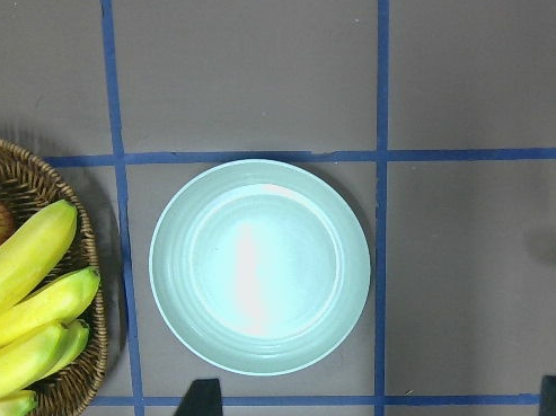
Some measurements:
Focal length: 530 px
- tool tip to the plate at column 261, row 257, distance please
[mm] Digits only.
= 345
